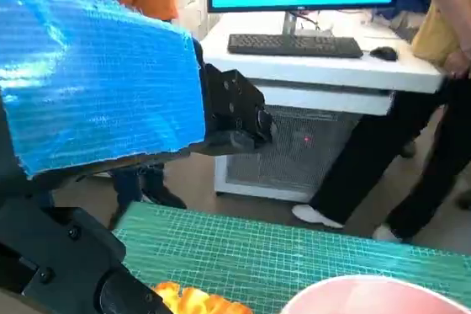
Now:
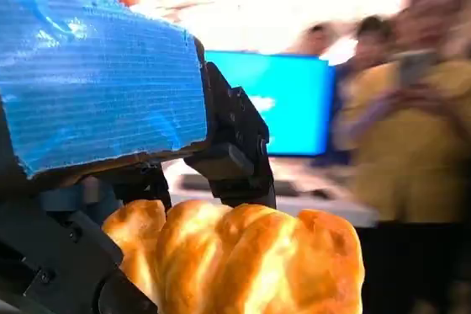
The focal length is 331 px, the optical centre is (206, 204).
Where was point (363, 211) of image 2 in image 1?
[429, 74]
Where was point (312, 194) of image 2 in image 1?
[373, 53]
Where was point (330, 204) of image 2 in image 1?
[392, 68]
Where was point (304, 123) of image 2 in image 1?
out of view
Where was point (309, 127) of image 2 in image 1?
out of view
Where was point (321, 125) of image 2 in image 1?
out of view
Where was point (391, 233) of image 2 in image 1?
[456, 98]
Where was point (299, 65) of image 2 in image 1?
out of view
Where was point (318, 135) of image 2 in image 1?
out of view
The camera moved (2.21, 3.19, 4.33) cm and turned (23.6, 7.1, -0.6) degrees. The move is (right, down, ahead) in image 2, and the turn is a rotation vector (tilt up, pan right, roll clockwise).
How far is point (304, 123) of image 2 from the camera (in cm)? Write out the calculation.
Match in image 1: out of view, so can't triangulate
Estimated depth ≈ 115.8 cm
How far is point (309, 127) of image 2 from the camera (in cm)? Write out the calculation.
Match in image 1: out of view, so can't triangulate
Estimated depth ≈ 116.4 cm
